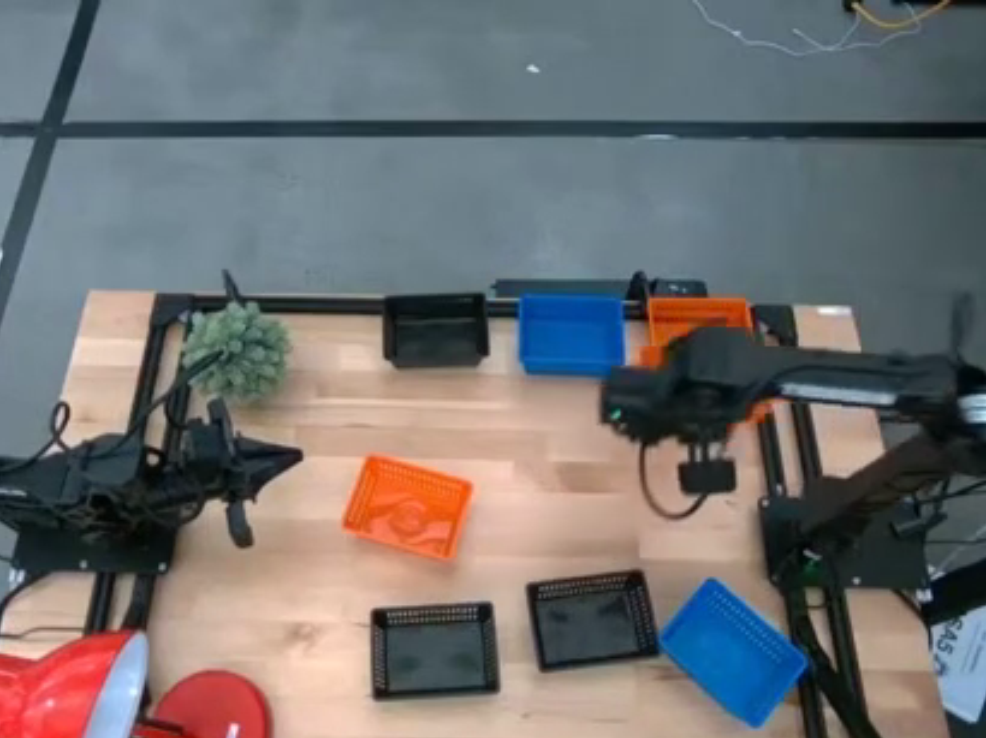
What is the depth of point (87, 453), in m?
0.797
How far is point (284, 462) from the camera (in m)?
0.904
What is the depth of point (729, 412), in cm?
73.7
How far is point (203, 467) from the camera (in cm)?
83.3
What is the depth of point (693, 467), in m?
0.854
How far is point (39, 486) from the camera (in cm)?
85.7
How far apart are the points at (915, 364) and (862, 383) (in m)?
0.048
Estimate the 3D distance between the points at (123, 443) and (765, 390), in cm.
64.0
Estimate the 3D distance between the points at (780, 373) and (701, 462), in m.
0.193
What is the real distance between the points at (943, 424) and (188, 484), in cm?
75.2
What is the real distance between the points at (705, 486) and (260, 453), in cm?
51.0
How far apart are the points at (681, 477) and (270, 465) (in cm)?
47.2
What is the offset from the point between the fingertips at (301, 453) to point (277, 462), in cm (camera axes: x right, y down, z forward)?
-2.4, 1.1, -1.9
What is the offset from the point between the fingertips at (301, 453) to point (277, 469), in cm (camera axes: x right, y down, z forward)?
-2.6, 2.0, -1.1
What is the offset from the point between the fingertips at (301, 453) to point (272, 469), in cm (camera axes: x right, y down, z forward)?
-3.1, 1.9, -1.6
